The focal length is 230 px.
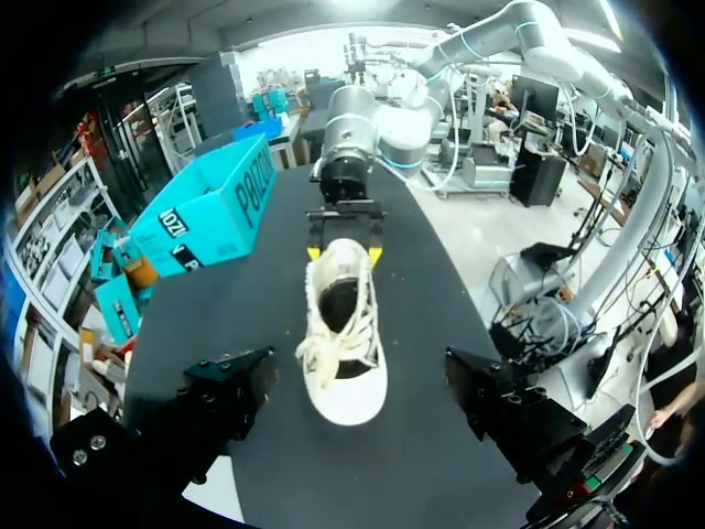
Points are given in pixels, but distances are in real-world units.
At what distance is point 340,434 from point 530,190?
89.98 inches

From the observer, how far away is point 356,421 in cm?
21.8

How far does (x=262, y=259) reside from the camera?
0.425 metres

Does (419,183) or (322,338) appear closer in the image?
(322,338)

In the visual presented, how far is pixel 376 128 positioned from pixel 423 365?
1.349 ft

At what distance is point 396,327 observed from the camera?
0.317 m

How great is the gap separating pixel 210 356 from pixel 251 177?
403 mm

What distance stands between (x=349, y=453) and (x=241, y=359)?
0.217m

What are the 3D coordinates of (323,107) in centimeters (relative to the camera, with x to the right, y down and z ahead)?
(-33.5, -155.9, 180.3)

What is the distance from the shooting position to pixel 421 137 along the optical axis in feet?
1.300

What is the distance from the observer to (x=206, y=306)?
1.174 ft

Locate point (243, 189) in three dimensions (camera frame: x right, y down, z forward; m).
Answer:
(-0.246, -0.177, 0.435)

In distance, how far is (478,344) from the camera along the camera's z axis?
11.30 inches

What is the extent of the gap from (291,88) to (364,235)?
3005 mm

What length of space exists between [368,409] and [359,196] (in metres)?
0.297

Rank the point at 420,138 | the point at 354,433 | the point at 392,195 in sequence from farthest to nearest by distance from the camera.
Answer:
the point at 392,195, the point at 420,138, the point at 354,433

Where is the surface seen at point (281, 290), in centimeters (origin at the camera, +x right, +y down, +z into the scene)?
(-12.8, 3.2, 37.3)

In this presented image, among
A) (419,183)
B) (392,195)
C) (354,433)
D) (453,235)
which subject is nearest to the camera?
(354,433)

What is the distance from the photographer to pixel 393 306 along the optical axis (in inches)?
13.36

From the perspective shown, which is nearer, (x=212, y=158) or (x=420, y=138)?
(x=420, y=138)

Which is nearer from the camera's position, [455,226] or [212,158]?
[212,158]

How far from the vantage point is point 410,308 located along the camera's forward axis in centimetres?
33.7

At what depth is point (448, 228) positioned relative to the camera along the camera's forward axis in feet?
5.180
